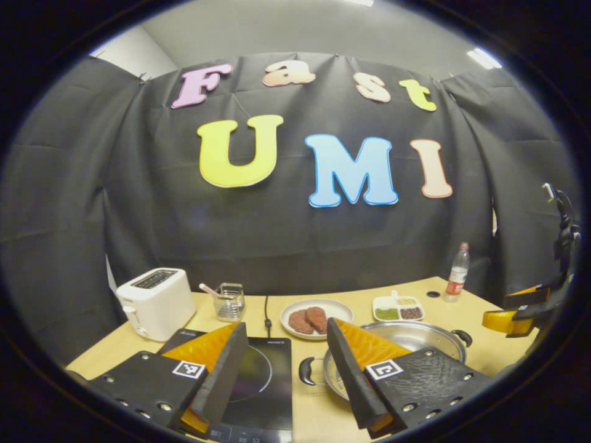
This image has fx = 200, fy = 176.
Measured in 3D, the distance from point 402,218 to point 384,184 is 7.1 in.
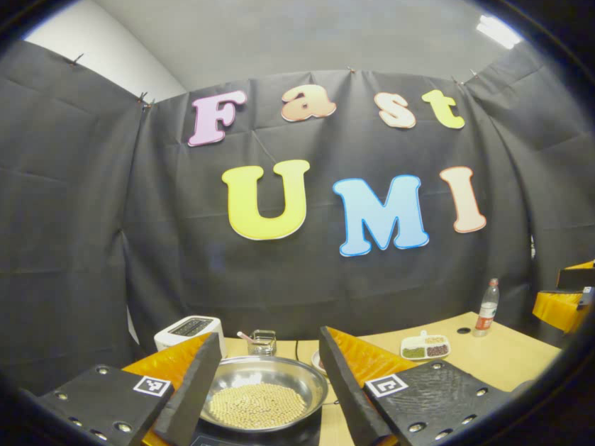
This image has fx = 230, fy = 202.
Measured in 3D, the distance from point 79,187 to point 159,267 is 22.2 in.
